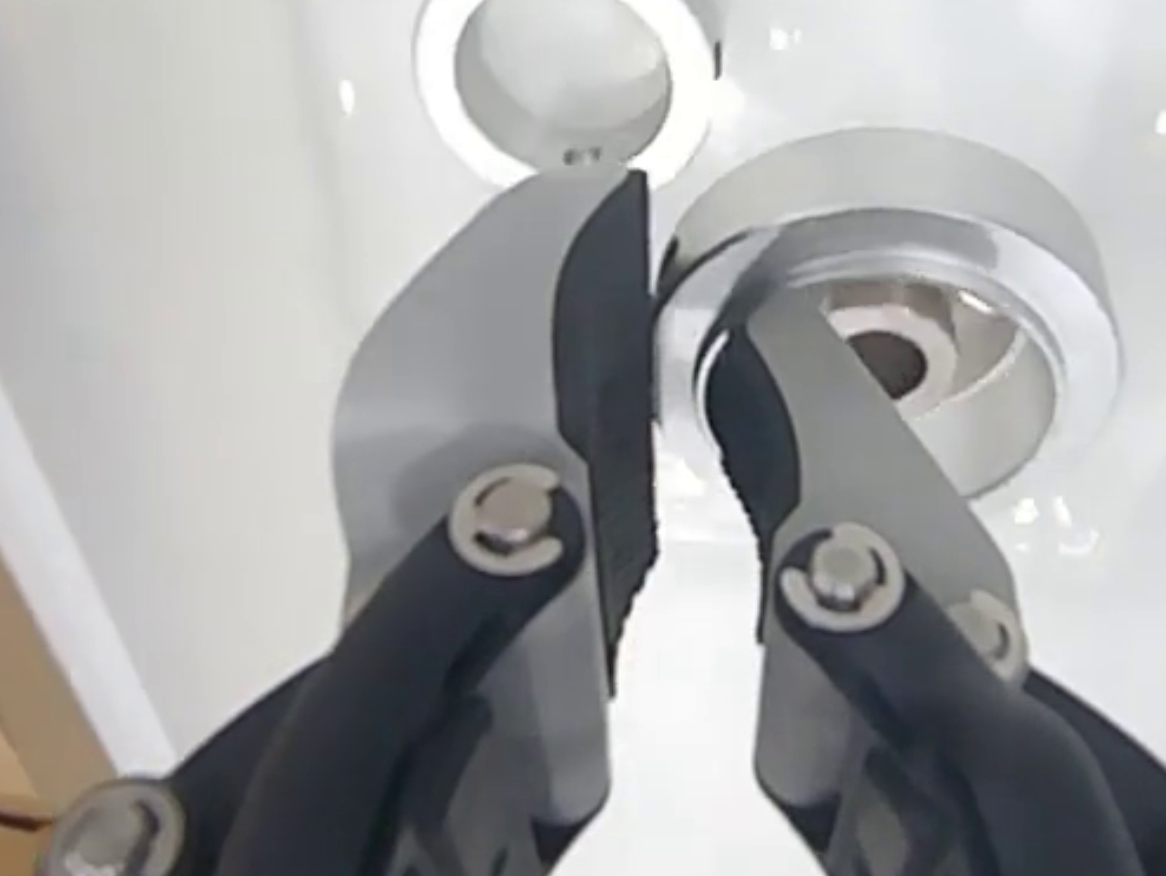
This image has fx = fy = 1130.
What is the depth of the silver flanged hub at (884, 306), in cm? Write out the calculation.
Actual span ≈ 5.0 cm
Edges: (664, 285), (1115, 329)
Span in the image = √((1115 − 664)² + (329 − 285)²) = 453 px
Depth = focal length × actual span / span in the image = 1130 × 5.0 / 453 = 12.5 cm
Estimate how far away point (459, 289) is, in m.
0.11
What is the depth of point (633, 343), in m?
0.12
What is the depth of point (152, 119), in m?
0.21
